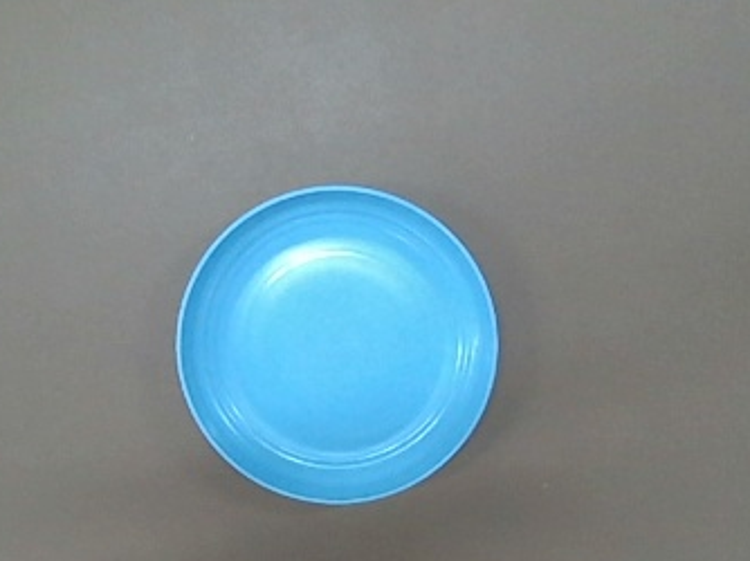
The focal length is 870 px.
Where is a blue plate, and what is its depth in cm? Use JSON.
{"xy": [337, 346], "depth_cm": 55.2}
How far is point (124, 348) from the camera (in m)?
0.556
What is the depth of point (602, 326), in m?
0.558
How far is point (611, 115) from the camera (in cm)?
53.6
